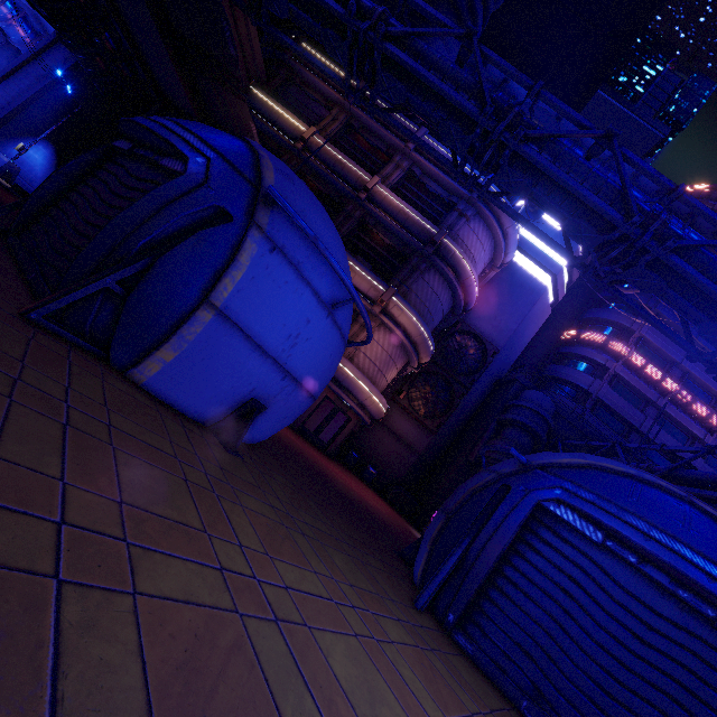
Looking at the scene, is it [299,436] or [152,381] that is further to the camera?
[299,436]

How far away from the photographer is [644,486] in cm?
707

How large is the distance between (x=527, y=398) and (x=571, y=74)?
4749cm

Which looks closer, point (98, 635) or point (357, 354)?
point (98, 635)

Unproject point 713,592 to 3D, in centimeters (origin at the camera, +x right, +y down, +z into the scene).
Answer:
(531, 350, 537)

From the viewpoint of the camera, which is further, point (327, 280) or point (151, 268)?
point (327, 280)

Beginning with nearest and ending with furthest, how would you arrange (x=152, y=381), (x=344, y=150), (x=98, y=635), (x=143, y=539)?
(x=98, y=635) < (x=143, y=539) < (x=152, y=381) < (x=344, y=150)

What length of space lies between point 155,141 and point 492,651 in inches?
429

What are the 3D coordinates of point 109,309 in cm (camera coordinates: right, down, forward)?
(-378, -74, 544)

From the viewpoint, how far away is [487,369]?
28938mm

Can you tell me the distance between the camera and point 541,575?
21.8ft

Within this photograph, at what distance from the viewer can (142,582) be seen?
7.47ft

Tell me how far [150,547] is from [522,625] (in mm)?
6736

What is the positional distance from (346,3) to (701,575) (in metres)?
16.0

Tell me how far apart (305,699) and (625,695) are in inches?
246

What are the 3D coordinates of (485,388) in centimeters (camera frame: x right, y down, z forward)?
(1061, 248, 2992)

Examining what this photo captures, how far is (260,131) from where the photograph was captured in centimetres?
2238

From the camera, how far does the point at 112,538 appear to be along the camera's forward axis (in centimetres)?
241

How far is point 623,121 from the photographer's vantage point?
70.6 metres

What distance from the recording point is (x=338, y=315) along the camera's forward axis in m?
7.75

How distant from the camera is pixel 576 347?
34344 millimetres

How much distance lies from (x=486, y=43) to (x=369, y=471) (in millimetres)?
59812

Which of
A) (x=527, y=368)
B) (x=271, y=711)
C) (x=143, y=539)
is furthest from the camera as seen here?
(x=527, y=368)
